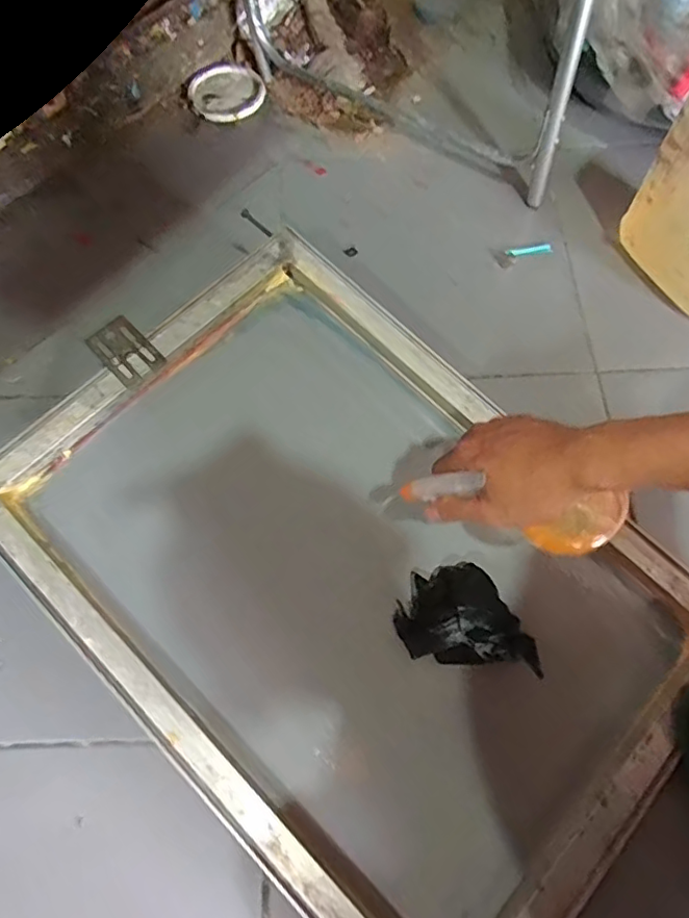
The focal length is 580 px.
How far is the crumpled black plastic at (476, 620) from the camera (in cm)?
56.6
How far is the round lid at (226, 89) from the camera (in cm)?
96.2
